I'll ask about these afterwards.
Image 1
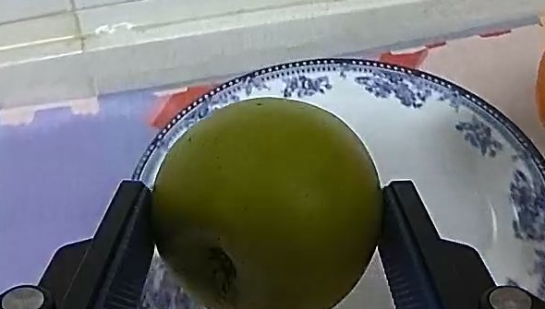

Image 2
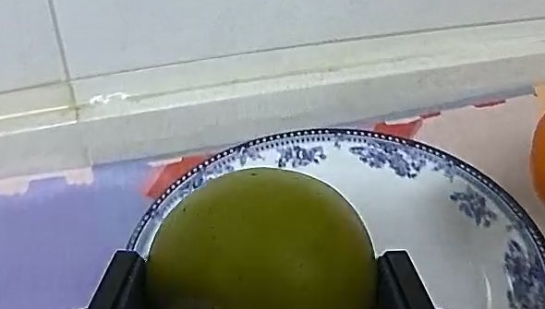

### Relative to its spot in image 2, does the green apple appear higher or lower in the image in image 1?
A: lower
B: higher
B

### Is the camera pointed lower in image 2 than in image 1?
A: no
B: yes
A

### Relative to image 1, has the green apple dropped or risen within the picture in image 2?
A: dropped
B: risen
A

